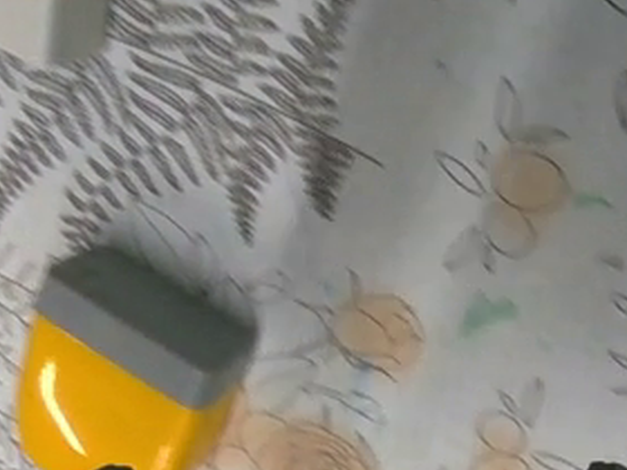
- the point at (285, 1) vs the point at (247, 410), which is further away
= point at (247, 410)
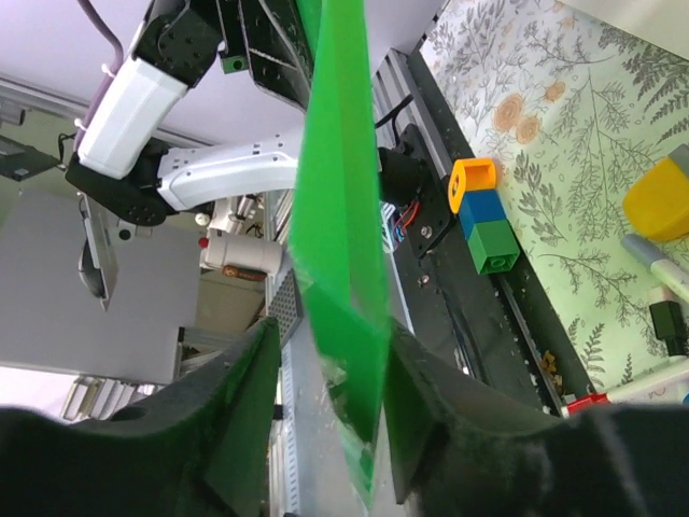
- the point at (276, 256) vs the point at (292, 180), which is further away
= point at (276, 256)
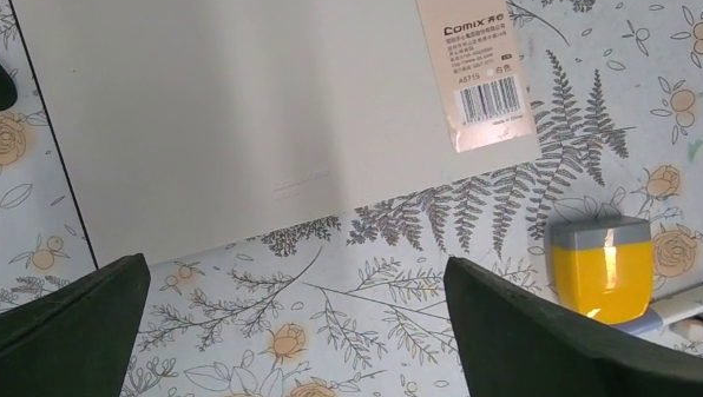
- the point at (69, 93) vs the point at (475, 390), which is further away
= point at (69, 93)
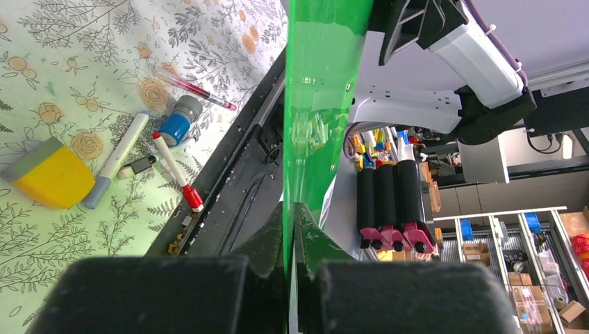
- the point at (570, 201) vs the point at (545, 94), which is further away
= point at (570, 201)
